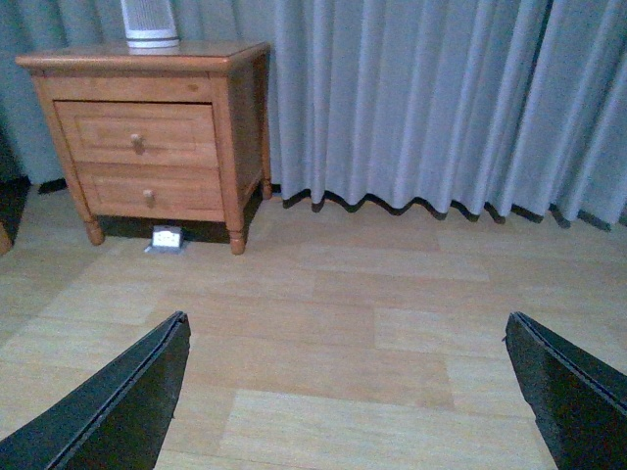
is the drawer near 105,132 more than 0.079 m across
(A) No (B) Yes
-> (B) Yes
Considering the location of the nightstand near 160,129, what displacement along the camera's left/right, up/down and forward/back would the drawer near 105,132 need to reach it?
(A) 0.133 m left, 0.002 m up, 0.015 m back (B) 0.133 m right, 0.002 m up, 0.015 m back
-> (B) 0.133 m right, 0.002 m up, 0.015 m back
